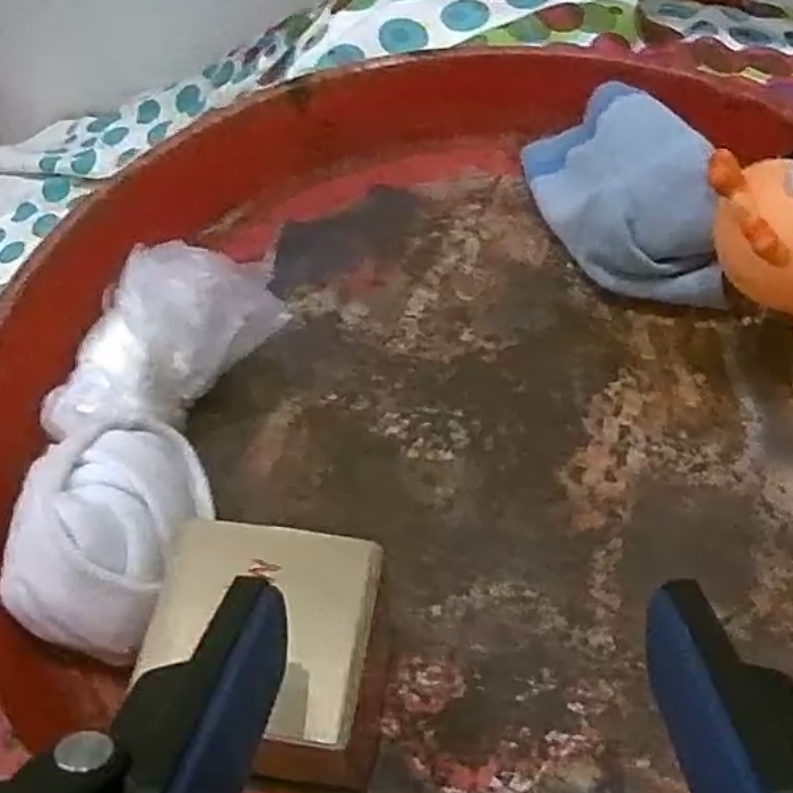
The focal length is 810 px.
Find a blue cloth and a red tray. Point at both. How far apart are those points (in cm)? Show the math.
Blue cloth: at (619, 182), depth: about 25.4 cm
Red tray: at (539, 444), depth: about 22.7 cm
Gap across the image: about 8.7 cm
Depth gap = 25.4 - 22.7 = 2.7 cm
Distance = sqrt(gap across the image^2 + depth gap^2) = sqrt(8.7^2 + 2.7^2) = 9.1 cm
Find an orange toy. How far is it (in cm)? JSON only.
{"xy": [788, 231], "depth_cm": 19.6}
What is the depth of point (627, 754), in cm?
16.7
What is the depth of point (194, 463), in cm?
20.4
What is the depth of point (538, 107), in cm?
31.7
